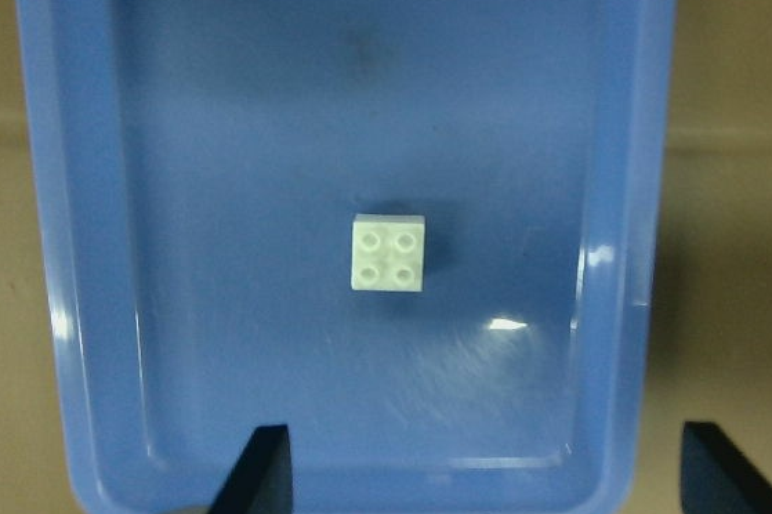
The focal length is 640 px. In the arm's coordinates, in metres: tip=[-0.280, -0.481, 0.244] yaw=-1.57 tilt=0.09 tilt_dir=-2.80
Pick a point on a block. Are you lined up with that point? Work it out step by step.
Block: at (387, 242)
Spot straight below the gripper: (454, 261)
Error right in the image ≈ -0.032 m
Error up in the image ≈ 0.014 m
Image right, in the arm's axes = (cos(yaw), sin(yaw)) = (cos(-1.57), sin(-1.57)) = (0.001, -1.000)
Image up, in the arm's axes = (-sin(yaw), cos(yaw)) = (1.000, 0.001)
Move = error right × image right + error up × image up = -0.032 × (0.001, -1.000) + 0.014 × (1.000, 0.001) = (0.014, 0.032) m
Goal = tip + move = (-0.280, -0.481) + (0.014, 0.032) = (-0.266, -0.449) m
Distance to move = √(0.014² + 0.032²) = 0.035 m
Lined up (within 0.02 m)? 0.035 ≥ 0.02, so no
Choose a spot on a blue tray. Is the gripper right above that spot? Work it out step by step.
Blue tray: at (271, 54)
Spot straight below the gripper: (454, 261)
Error right in the image ≈ -0.083 m
Error up in the image ≈ 0.099 m
Image right, in the arm's axes = (cos(yaw), sin(yaw)) = (cos(-1.57), sin(-1.57)) = (0.001, -1.000)
Image up, in the arm's axes = (-sin(yaw), cos(yaw)) = (1.000, 0.001)
Move = error right × image right + error up × image up = -0.083 × (0.001, -1.000) + 0.099 × (1.000, 0.001) = (0.099, 0.083) m
Goal = tip + move = (-0.280, -0.481) + (0.099, 0.083) = (-0.181, -0.398) m
Distance to move = √(0.099² + 0.083²) = 0.129 m
Lined up (within 0.02 m)? 0.129 ≥ 0.02, so no
